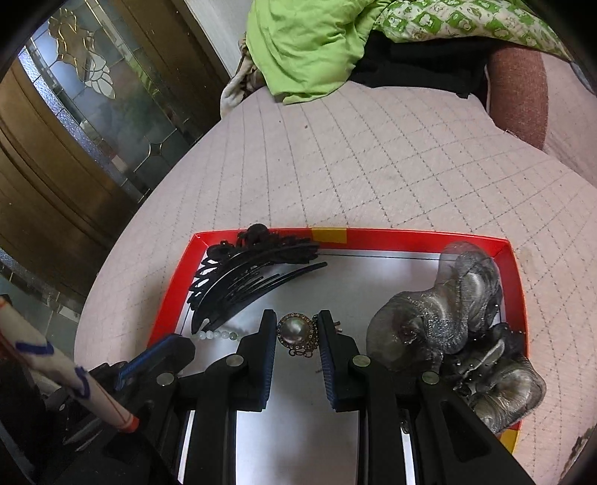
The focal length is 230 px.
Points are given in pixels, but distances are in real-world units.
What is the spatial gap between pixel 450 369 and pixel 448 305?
0.100ft

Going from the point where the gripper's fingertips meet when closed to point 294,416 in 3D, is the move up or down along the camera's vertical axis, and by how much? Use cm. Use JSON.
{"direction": "down", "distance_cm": 6.4}

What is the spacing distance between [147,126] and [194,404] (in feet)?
2.700

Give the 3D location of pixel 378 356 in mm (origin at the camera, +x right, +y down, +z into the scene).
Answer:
(41, 49, 100)

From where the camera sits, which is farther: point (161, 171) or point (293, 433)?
point (161, 171)

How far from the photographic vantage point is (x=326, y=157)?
24.5cm

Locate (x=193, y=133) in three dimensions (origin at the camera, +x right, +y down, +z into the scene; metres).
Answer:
(-0.371, -0.458, 0.699)

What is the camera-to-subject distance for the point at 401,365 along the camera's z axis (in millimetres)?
90

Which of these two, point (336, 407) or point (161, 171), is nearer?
point (336, 407)

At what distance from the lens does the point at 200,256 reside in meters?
0.208

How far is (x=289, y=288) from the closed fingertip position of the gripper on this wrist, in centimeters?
4.3

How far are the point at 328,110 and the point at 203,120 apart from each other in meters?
0.639

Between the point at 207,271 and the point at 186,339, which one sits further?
the point at 207,271

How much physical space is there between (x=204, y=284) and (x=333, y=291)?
9.1cm

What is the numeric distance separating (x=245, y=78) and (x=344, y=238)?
0.536 meters

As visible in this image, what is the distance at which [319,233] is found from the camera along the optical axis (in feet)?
0.528

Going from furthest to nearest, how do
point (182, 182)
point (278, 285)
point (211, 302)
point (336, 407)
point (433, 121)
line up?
point (182, 182) > point (433, 121) > point (278, 285) > point (211, 302) > point (336, 407)

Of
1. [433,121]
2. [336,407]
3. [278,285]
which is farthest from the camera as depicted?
[433,121]

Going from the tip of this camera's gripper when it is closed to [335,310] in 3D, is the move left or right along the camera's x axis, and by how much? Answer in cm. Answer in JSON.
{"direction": "right", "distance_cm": 2.7}

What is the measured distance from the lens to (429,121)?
0.220m

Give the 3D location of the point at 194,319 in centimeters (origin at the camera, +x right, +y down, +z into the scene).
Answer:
(-7.1, 4.4, 14.8)

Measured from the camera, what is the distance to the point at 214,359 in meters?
0.157

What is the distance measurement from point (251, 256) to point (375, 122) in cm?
23.9

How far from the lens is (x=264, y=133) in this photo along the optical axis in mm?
319

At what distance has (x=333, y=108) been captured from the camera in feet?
0.950

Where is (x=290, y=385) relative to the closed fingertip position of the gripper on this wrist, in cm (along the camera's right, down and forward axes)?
(-0.4, 4.6, 0.3)

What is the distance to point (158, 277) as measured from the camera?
23.8 centimetres
